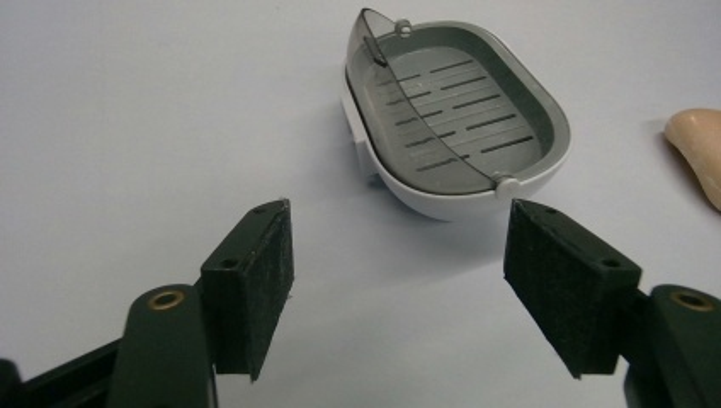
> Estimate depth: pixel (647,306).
About 6.5 cm.
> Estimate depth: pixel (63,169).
About 17.7 cm.
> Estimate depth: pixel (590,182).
About 22.0 cm.
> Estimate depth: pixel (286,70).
About 25.1 cm.
